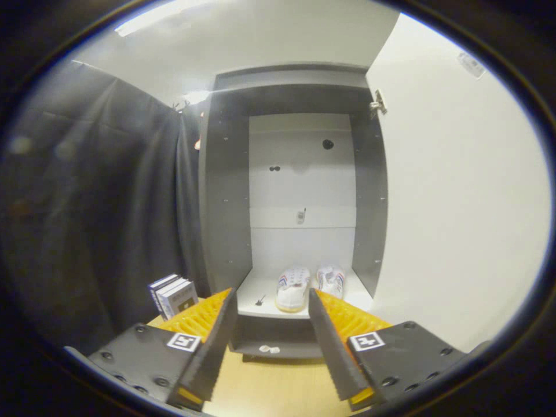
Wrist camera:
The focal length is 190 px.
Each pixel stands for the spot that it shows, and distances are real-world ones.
How far is the spot at pixel column 154, row 232 located from the spot at pixel column 307, row 264? Answer: around 67.7 centimetres
How far is the shoe cabinet located at column 225, row 202 located from the books located at column 174, row 295? Answer: around 43.5 centimetres
How far is the spot at pixel column 154, row 138 located from the spot at pixel column 149, row 107? Answer: around 21.4 centimetres
How far is the spot at pixel column 240, row 90 located from the spot at pixel column 230, row 346? Answer: around 76.7 centimetres
How far away from the viewer does the spot at pixel column 154, row 232 sit? Answer: around 72.5 centimetres
From the camera's point of view, which is nearer: the spot at pixel column 154, row 138 or the shoe cabinet located at column 225, row 202? Answer: the shoe cabinet located at column 225, row 202
Is the spot at pixel column 149, row 107 or the books located at column 174, row 295 the nearer one? Answer: the books located at column 174, row 295
